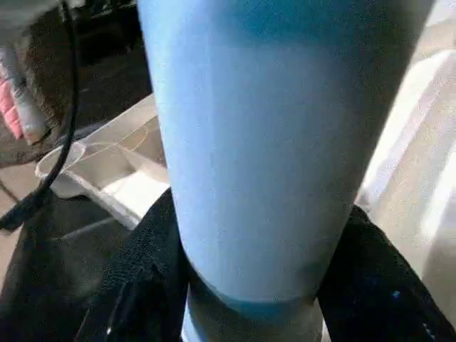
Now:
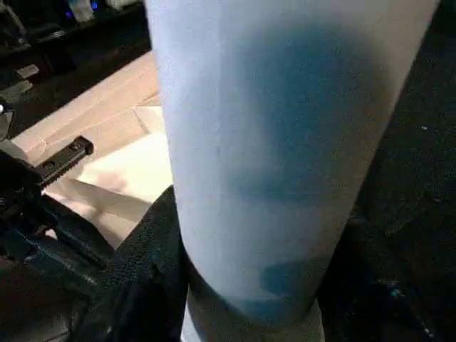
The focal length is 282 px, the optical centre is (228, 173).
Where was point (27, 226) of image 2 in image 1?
hidden
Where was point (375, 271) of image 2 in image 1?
on the gripper
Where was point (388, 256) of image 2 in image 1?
on the gripper
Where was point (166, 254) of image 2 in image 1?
on the gripper
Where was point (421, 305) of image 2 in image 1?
on the gripper
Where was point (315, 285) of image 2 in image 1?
on the gripper
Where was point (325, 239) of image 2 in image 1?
on the gripper
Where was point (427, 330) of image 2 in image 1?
on the gripper
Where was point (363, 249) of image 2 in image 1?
on the gripper
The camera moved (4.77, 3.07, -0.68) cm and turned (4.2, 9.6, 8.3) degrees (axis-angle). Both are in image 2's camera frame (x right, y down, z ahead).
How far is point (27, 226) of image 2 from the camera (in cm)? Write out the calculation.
Same point in image 1: hidden, so can't triangulate
Estimated depth ≈ 17.7 cm
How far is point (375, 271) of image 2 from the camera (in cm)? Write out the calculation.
Same point in image 1: it moves with the camera, so can't triangulate
Estimated depth ≈ 6.3 cm
